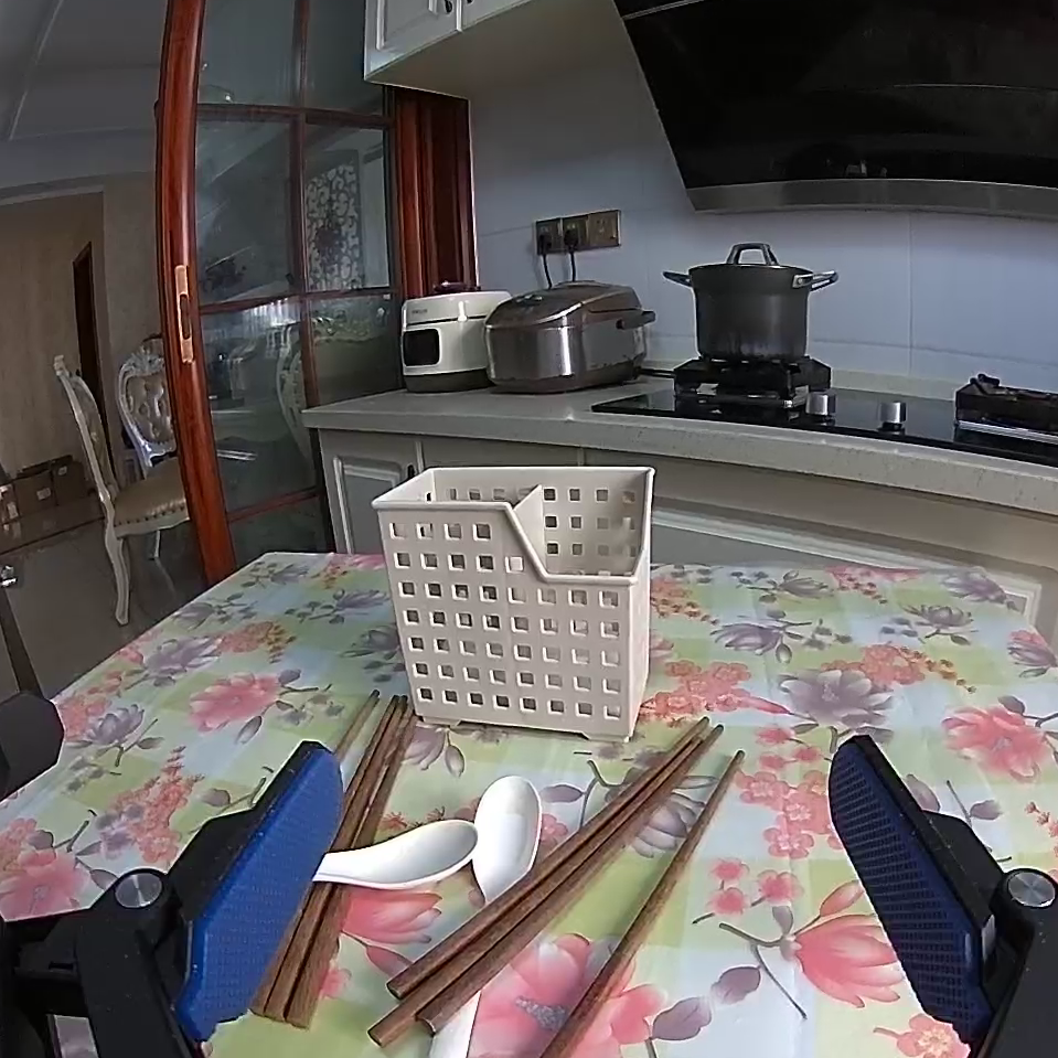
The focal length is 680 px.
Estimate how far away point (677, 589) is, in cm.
61.4
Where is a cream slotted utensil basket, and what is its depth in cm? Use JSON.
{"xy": [523, 596], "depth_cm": 37.5}
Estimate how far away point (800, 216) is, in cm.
120.4
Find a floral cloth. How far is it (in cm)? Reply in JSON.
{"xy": [915, 726], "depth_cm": 39.2}
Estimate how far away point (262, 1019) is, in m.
0.213
